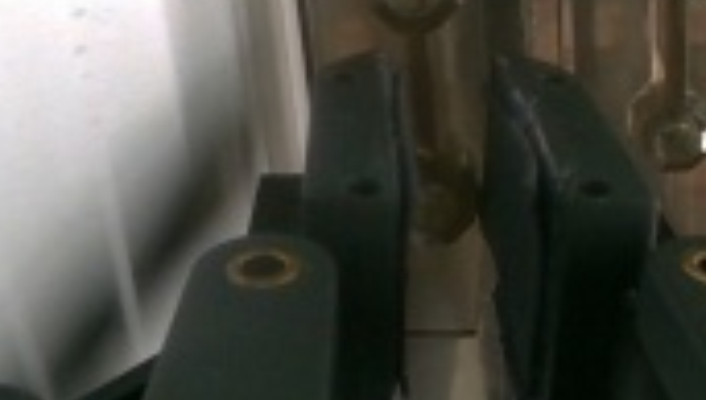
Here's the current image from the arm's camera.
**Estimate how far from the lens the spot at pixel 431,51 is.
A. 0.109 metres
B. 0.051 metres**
A. 0.109 metres

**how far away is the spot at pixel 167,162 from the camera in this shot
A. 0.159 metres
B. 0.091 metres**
B. 0.091 metres

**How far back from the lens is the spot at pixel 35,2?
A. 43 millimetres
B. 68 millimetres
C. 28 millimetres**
B. 68 millimetres

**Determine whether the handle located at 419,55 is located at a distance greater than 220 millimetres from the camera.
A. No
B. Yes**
A. No

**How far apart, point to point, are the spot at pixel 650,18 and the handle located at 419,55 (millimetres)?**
28 millimetres.

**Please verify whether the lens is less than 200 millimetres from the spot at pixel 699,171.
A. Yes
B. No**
A. Yes

